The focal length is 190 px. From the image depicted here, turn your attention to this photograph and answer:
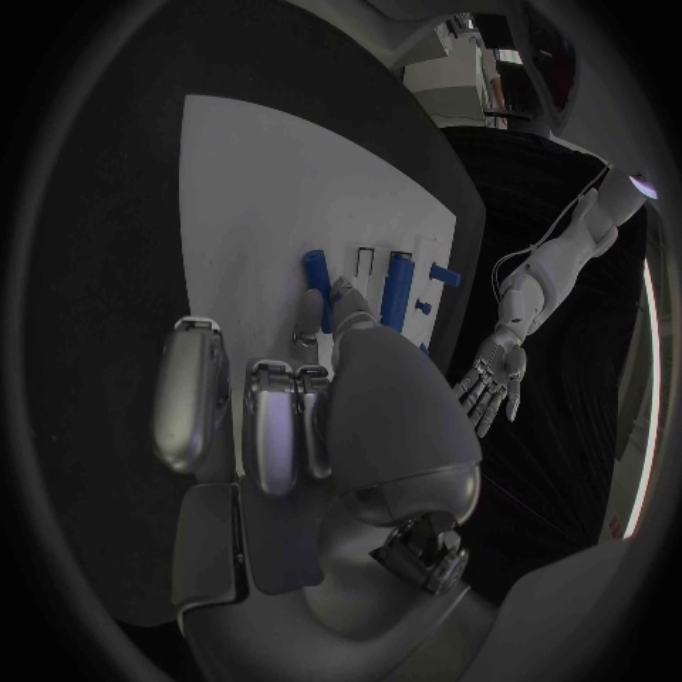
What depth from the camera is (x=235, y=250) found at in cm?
9.7

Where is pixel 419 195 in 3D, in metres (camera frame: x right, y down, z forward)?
(0.104, -0.146, 0.199)

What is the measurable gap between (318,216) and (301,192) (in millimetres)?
19

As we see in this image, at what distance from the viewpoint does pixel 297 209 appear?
113 mm

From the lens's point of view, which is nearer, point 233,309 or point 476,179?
point 233,309

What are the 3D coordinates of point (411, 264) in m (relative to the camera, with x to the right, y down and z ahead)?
(0.072, -0.058, 0.169)

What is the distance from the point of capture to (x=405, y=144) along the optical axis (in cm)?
16.1

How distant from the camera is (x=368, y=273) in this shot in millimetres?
164

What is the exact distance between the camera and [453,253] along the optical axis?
338mm

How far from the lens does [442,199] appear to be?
245mm

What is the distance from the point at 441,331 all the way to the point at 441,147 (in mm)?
315

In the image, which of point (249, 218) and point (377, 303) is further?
point (377, 303)

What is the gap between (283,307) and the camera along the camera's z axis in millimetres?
129

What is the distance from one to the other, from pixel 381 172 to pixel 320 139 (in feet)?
0.232

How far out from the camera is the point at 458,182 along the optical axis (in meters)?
0.276

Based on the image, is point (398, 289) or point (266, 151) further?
point (398, 289)

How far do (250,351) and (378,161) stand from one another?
171 mm

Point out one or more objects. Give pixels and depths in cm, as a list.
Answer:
- block (398, 291): 17.2 cm
